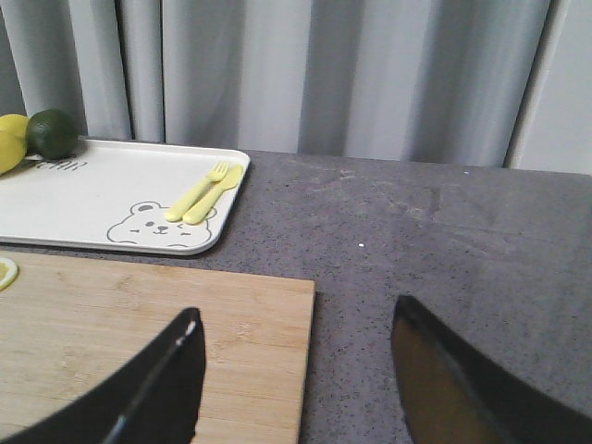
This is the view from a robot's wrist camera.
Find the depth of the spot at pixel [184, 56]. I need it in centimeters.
Roughly 67.6 cm
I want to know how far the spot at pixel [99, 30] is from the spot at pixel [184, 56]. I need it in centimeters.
Roughly 12.2 cm
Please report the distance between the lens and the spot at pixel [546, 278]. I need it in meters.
Roughly 0.466 m
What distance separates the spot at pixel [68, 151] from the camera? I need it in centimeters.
Roughly 66.2 cm
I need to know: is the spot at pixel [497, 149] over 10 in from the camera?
Yes
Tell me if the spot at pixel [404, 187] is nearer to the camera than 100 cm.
Yes
